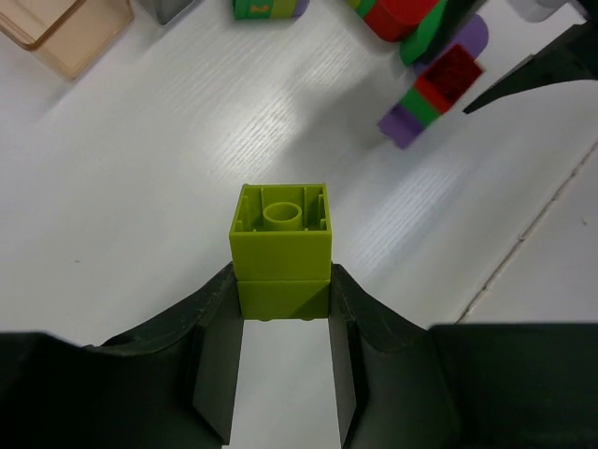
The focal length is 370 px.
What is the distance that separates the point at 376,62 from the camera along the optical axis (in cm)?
32.7

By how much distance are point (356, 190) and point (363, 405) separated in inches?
10.63

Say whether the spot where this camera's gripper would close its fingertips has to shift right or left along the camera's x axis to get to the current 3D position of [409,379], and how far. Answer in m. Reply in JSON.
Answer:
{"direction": "right", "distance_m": 0.020}

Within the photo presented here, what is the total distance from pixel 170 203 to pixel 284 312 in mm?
193

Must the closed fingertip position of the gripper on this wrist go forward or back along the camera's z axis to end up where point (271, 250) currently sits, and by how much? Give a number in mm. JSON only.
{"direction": "back", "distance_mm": 32}

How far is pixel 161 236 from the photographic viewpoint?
0.29 m

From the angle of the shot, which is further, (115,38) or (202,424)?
(115,38)

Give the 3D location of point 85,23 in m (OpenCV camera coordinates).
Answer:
(-0.141, -0.131, 0.236)

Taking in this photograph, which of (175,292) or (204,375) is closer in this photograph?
(204,375)

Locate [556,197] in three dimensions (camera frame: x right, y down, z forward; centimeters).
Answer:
(26.0, -2.8, 37.1)

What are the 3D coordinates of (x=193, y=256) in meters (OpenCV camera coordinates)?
(-0.088, 0.026, 0.296)

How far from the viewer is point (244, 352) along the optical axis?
12.11 inches

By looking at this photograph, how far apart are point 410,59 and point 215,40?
17.0 cm

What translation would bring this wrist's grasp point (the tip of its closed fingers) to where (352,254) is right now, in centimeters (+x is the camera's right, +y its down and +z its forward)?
(5.1, 0.8, 17.7)

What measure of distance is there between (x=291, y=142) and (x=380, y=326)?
250 millimetres

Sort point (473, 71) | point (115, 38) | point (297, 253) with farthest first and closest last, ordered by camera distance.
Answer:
point (115, 38) > point (473, 71) > point (297, 253)

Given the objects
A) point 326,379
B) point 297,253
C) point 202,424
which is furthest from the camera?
point 326,379

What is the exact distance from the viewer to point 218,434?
0.10 m

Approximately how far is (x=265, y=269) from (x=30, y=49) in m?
0.21

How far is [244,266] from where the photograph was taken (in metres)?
0.12

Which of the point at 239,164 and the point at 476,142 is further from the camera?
the point at 476,142

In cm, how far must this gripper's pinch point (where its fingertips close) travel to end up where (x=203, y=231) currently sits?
16.6

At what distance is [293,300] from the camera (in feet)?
0.42

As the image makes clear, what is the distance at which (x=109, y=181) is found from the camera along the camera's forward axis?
28.1 cm

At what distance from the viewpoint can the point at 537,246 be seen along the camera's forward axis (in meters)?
0.36

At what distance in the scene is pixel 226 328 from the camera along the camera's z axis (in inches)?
4.22

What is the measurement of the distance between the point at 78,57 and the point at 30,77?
44mm
